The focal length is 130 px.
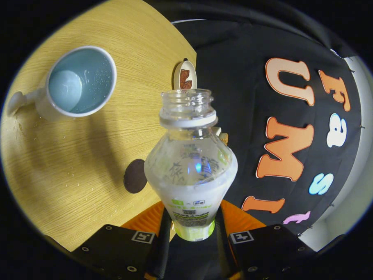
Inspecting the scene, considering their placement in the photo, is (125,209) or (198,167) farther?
(125,209)

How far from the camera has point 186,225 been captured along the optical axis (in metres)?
0.103

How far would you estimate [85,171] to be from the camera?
0.193 metres

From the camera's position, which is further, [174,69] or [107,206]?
[174,69]

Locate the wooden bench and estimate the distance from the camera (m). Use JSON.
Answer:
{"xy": [92, 163], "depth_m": 0.209}

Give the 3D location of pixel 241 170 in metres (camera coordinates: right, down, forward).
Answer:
(0.289, 0.180, 0.646)

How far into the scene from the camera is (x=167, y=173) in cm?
7.4

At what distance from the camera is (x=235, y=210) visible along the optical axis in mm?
104

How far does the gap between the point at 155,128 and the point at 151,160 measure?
0.344 metres

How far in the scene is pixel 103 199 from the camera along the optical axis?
0.225 m

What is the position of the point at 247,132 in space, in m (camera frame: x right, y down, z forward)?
(0.295, -0.044, 0.609)

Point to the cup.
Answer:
[80,82]

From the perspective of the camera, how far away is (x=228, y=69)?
587 millimetres

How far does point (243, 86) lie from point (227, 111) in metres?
0.169

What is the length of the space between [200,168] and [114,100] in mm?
268

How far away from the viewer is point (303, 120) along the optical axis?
48.9 centimetres

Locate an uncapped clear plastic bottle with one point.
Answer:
(191,163)

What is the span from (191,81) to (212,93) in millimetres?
131

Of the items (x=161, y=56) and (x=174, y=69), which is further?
(x=174, y=69)

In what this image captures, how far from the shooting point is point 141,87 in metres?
0.323
